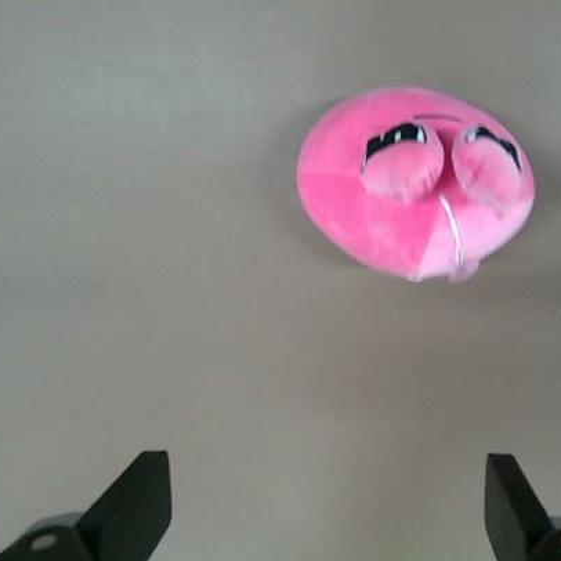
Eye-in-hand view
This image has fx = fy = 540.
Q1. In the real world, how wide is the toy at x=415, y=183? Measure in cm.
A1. about 16.7 centimeters

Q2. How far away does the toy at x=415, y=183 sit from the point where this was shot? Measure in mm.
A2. about 337 millimeters

